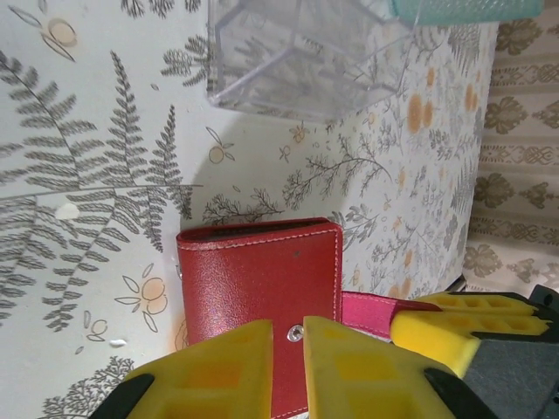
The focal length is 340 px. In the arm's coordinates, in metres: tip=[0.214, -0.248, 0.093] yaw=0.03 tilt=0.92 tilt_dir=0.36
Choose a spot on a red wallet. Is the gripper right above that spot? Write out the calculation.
Red wallet: at (276, 270)
Spot straight below the gripper: (142, 272)
Gap right in the picture ≈ 0.042 m
Gap up in the picture ≈ -0.003 m
Picture right, in the arm's axes = (cos(yaw), sin(yaw)) = (cos(0.03), sin(0.03)) = (1.000, 0.030)
Picture up, in the arm's axes = (-sin(yaw), cos(yaw)) = (-0.030, 1.000)
Move = gap right × picture right + gap up × picture up = 0.042 × (1.000, 0.030) + (-0.003) × (-0.030, 1.000) = (0.042, -0.002) m
New position = tip + move = (0.214, -0.248) + (0.042, -0.002) = (0.256, -0.250) m
Length of the move = √(0.042² + (-0.002)²) = 0.042 m
Lined up (within 0.02 m)? 0.042 ≥ 0.02, so no
